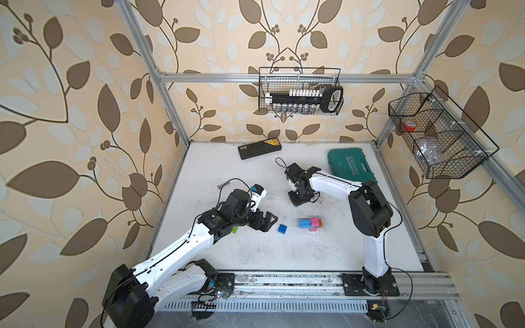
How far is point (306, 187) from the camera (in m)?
0.736
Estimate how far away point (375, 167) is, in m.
1.114
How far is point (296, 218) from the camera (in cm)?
92.6
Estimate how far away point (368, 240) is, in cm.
57.3
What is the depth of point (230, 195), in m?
0.603
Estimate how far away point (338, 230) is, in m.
0.892
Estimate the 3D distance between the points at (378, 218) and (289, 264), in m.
0.432
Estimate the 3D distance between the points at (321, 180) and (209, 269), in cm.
47.3
